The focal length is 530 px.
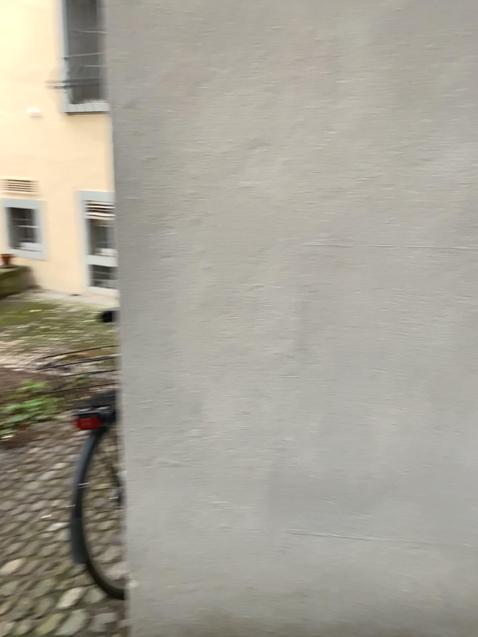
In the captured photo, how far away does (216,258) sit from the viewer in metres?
1.37

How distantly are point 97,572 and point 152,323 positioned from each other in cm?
113

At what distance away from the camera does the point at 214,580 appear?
1.64 meters

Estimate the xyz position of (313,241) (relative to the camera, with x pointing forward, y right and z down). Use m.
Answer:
(1.33, 0.19, -0.18)

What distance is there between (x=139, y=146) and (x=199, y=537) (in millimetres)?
1136

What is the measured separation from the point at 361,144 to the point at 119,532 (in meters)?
1.94

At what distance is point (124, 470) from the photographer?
1.69 metres

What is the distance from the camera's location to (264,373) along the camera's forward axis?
144 cm

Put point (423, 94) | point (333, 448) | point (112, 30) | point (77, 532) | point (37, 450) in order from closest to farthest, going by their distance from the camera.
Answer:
point (423, 94), point (112, 30), point (333, 448), point (77, 532), point (37, 450)

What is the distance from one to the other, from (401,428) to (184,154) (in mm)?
912

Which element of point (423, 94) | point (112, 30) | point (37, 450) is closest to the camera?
point (423, 94)

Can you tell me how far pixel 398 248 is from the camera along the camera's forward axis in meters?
1.31

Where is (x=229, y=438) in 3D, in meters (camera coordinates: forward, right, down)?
(1.50, -0.03, 0.36)

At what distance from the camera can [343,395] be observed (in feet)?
4.68

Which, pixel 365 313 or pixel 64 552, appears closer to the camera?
pixel 365 313

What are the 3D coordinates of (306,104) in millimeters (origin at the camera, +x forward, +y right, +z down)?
(1243, 160, -484)

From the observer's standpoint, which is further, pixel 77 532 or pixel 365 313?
pixel 77 532

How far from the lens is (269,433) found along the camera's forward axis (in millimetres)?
1484

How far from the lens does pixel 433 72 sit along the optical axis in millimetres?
1193

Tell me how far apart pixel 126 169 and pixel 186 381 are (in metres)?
0.58

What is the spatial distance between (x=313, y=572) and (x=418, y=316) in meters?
0.84

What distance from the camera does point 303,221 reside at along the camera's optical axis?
132cm

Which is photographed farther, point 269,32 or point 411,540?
point 411,540
